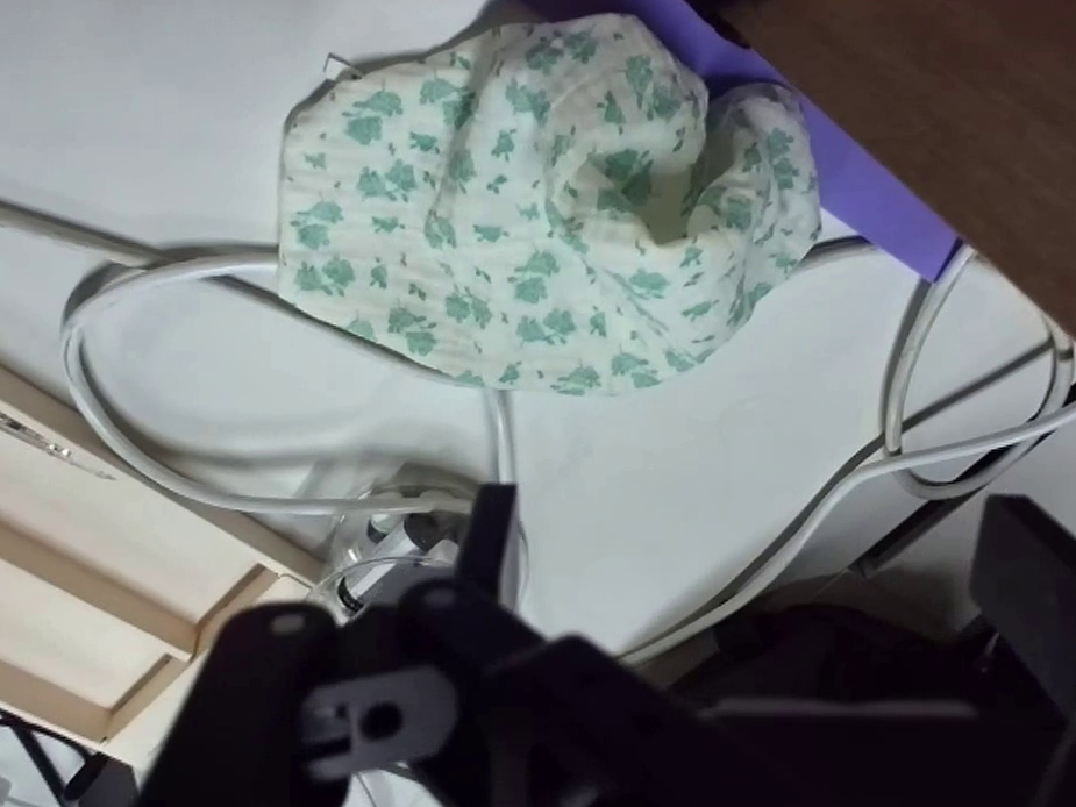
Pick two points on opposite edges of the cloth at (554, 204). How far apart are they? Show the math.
True size: about 24.1 cm
Edges: (279, 204), (818, 204)
Size in pixels = 818 - 279 = 539 px
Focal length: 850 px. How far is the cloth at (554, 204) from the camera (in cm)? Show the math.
Distance from the camera = focal length * true size / size in pixels = 850 * 24.1 / 539 = 38.0 cm
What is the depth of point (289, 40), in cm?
35.1
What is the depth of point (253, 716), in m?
0.091
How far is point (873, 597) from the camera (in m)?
0.579
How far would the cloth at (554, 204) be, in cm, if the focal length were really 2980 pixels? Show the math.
Distance from the camera = focal length * true size / size in pixels = 2980 * 24.1 / 539 = 133.2 cm
